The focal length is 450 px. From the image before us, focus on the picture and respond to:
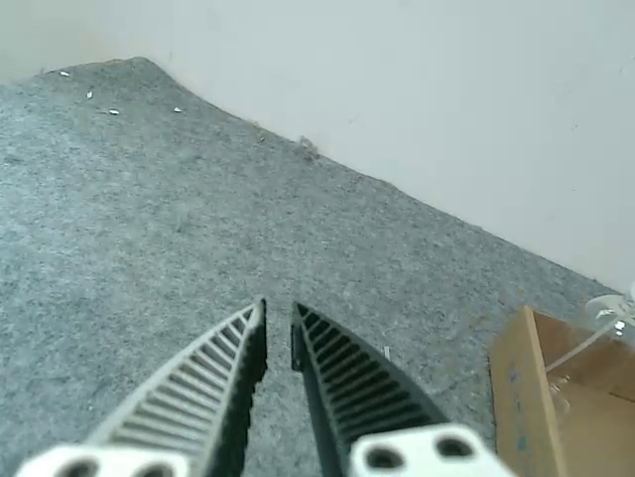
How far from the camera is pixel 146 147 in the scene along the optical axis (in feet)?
1.446

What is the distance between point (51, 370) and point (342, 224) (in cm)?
26.0

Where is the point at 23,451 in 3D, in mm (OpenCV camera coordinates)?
(-140, 101, 212)

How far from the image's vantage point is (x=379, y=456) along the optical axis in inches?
2.90

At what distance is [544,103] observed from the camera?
0.404 meters

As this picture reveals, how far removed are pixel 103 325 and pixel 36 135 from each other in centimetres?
23.6

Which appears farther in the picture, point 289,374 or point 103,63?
point 103,63

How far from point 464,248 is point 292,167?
0.648 feet

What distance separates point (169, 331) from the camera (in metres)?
0.284

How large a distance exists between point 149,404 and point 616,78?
43.5 centimetres

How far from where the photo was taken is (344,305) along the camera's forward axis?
0.341 metres

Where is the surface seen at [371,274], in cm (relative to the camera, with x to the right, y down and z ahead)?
(4.7, 2.9, 37.6)

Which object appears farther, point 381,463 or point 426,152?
point 426,152

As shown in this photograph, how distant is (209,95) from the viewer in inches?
21.51

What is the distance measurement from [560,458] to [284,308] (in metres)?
0.185

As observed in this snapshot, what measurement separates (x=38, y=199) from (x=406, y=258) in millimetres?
307

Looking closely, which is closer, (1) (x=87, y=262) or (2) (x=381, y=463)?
(2) (x=381, y=463)

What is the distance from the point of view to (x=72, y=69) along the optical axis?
52.1 cm

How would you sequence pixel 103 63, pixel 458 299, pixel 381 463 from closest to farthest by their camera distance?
pixel 381 463 < pixel 458 299 < pixel 103 63

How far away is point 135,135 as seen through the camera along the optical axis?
0.451 metres

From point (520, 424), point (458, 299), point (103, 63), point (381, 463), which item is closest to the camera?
point (381, 463)

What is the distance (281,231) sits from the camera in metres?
0.392

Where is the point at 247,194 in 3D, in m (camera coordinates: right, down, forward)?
(-0.065, -0.044, 0.423)
